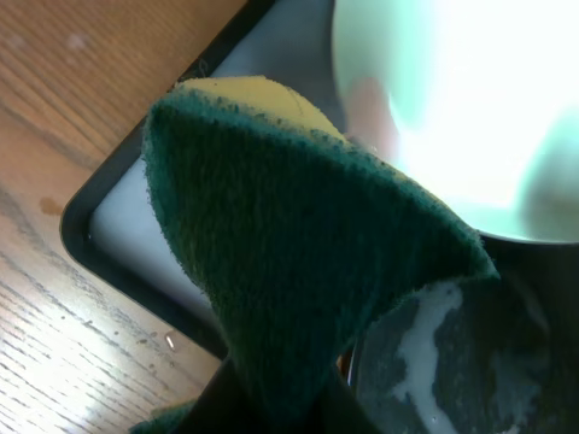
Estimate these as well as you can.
Input: For this image, determine the depth of point (352, 300).
Output: About 0.067 m.
Input: Estimate how far point (30, 104) lies from point (352, 300) in the physical scene.
Output: Roughly 0.253 m in a straight line.
Input: Need depth of point (537, 364) from the camera.
Output: Roughly 0.365 m.
